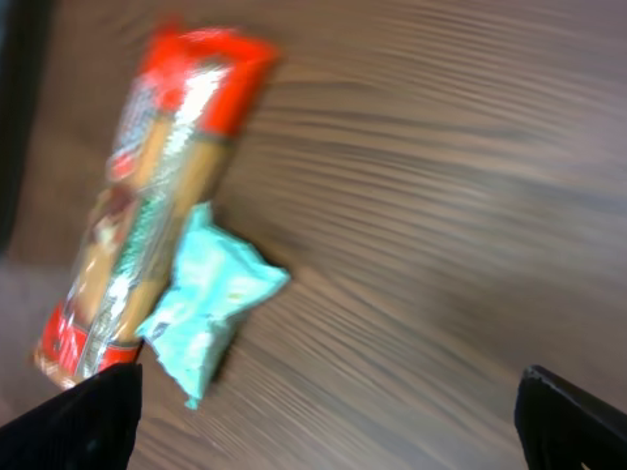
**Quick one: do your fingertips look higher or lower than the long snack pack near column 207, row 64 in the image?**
Lower

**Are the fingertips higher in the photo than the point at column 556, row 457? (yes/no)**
Yes

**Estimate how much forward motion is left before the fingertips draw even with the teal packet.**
16.5 cm

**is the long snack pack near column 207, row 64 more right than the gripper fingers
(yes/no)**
No

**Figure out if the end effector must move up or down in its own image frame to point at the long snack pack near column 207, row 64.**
Up

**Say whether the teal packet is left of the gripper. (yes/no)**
Yes

